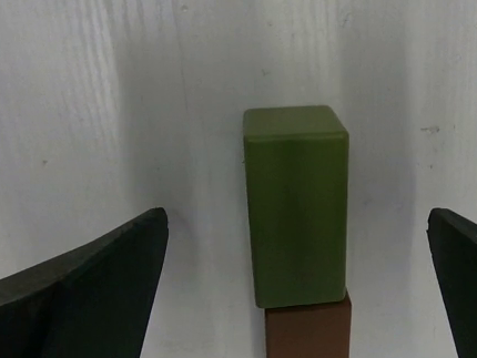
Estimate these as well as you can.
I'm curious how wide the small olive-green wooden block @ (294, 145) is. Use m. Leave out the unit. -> 0.028
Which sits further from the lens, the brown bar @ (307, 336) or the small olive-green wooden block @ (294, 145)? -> brown bar
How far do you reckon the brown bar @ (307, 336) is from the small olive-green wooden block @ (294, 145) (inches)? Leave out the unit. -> 2.7
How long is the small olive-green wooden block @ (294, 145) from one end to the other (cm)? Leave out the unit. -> 6.3
